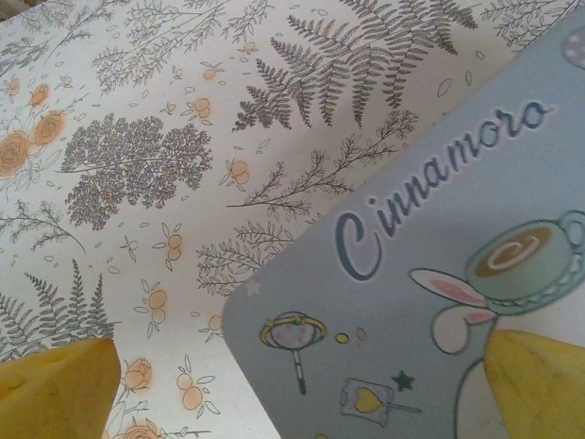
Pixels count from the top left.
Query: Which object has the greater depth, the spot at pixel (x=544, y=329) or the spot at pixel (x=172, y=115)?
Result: The spot at pixel (x=172, y=115)
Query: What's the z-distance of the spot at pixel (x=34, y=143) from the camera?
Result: 30 cm
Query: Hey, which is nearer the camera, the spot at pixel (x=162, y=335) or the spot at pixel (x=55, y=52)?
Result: The spot at pixel (x=162, y=335)
